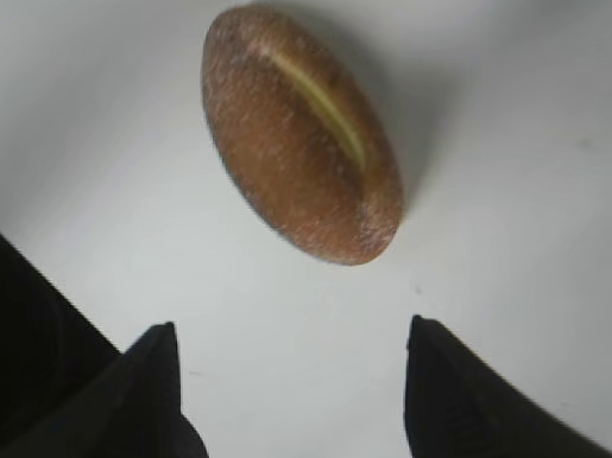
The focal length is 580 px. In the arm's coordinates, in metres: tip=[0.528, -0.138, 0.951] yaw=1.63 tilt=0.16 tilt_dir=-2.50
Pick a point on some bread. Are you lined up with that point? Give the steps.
Bread: at (300, 133)
Going straight down, the gripper lands at: (309, 225)
Error right in the image ≈ -0.003 m
Error up in the image ≈ 0.035 m
Image right, in the arm's axes = (cos(yaw), sin(yaw)) = (cos(1.63), sin(1.63)) = (-0.059, 0.998)
Image up, in the arm's axes = (-sin(yaw), cos(yaw)) = (-0.998, -0.059)
Move = error right × image right + error up × image up = -0.003 × (-0.059, 0.998) + 0.035 × (-0.998, -0.059) = (-0.035, -0.005) m
New position = tip + move = (0.528, -0.138) + (-0.035, -0.005) = (0.493, -0.143) m
Distance to move = √((-0.035)² + (-0.005)²) = 0.035 m
Lined up (within 0.02 m)? 0.035 ≥ 0.02, so no
